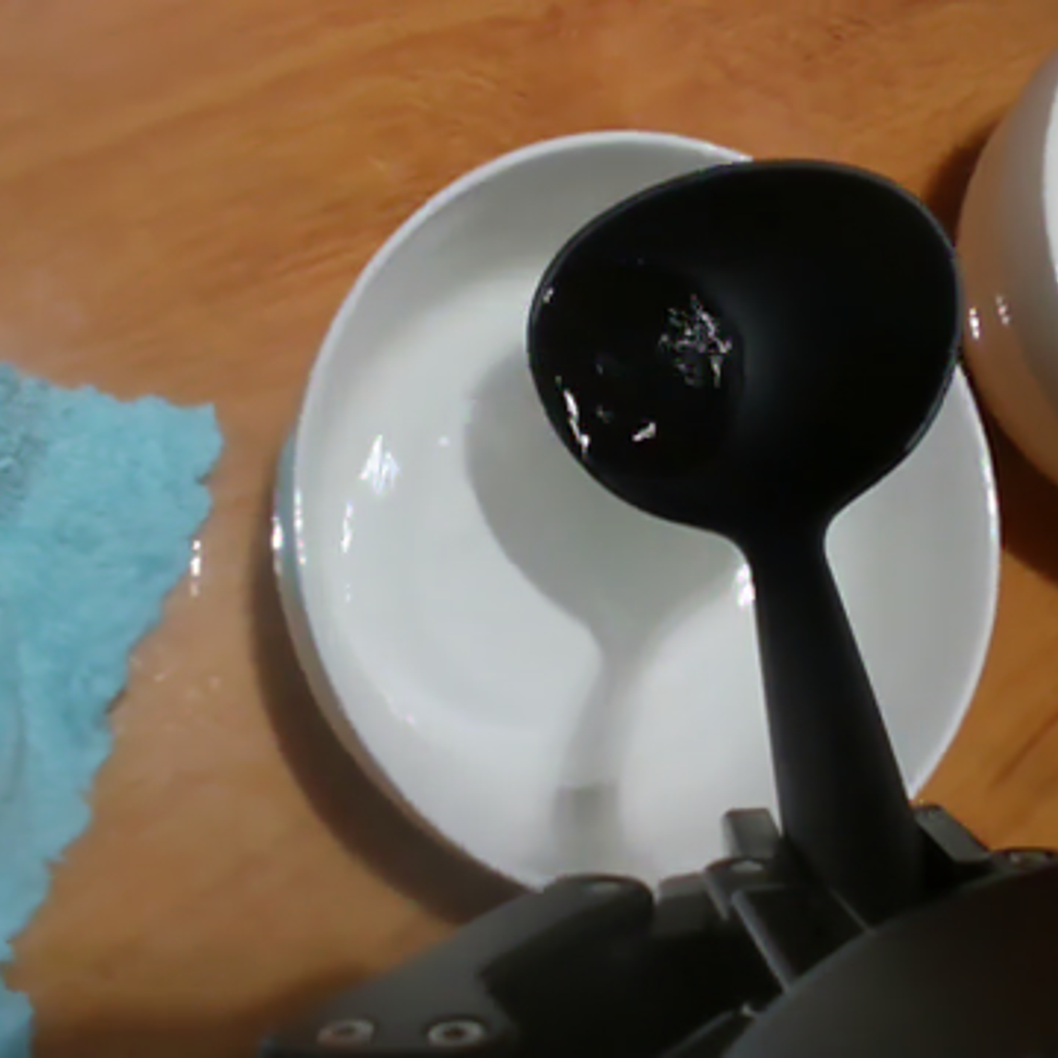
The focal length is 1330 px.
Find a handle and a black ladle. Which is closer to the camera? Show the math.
Handle: at (847, 824), depth ≈ 15.3 cm
Black ladle: at (745, 310), depth ≈ 24.5 cm
Compare the depths: 15.3 < 24.5
Closer to the camera: handle
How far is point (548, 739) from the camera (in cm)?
36.3
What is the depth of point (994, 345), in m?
0.402
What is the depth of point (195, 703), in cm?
33.9
